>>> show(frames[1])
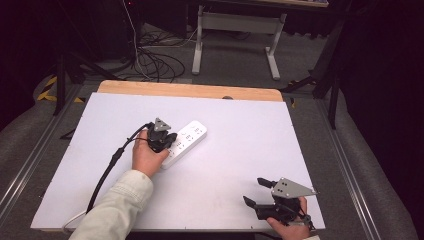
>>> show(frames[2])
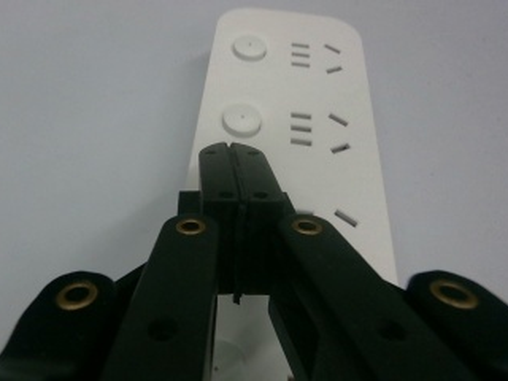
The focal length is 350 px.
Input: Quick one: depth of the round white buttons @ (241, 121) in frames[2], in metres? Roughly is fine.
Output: 0.13m
